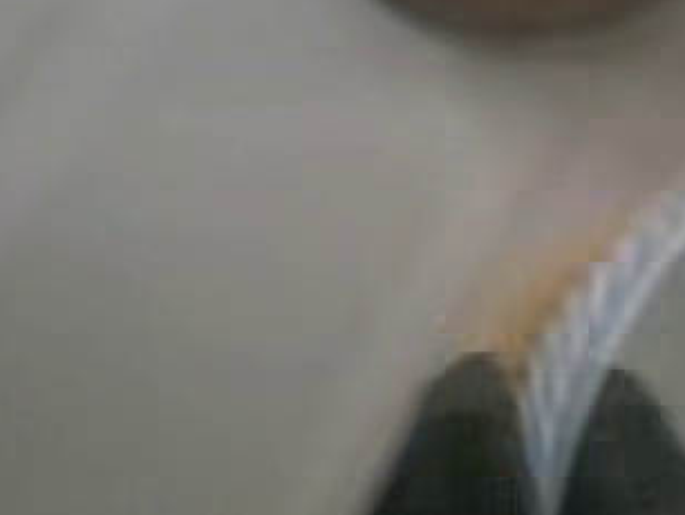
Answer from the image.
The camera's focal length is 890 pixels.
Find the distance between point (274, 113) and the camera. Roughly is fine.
18 centimetres.

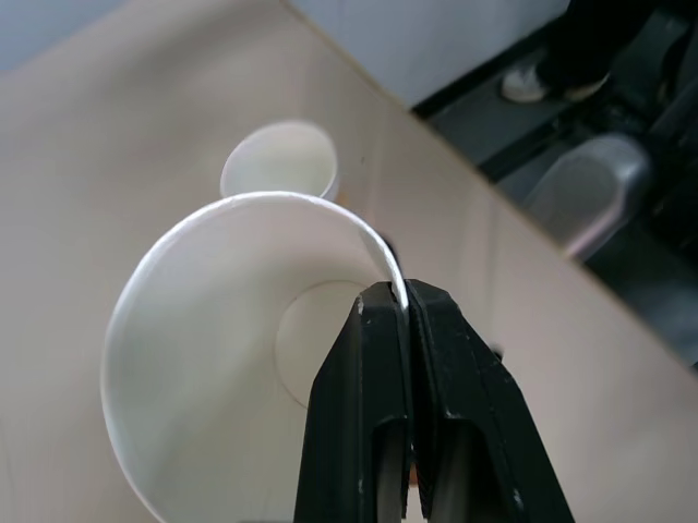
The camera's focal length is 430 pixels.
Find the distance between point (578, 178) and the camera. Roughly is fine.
46 centimetres.

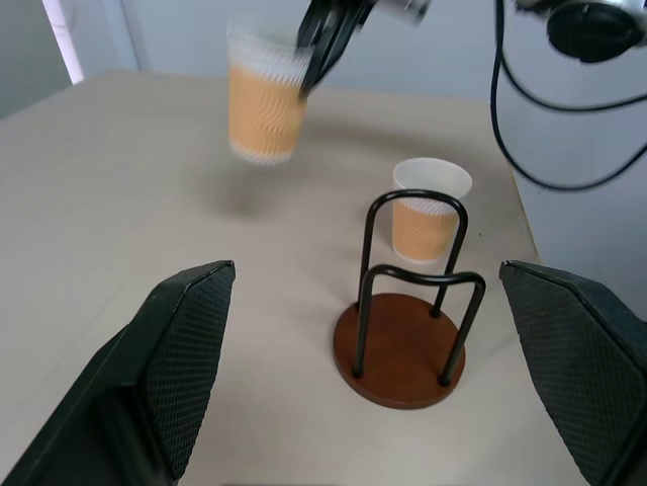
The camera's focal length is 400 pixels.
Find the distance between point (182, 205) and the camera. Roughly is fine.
46 centimetres.

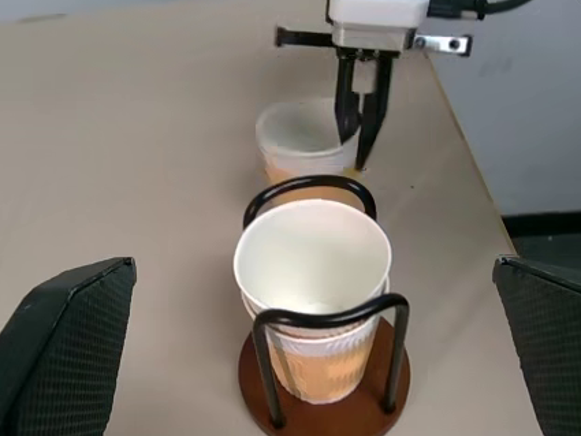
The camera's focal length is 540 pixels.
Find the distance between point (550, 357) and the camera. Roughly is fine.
9 centimetres.

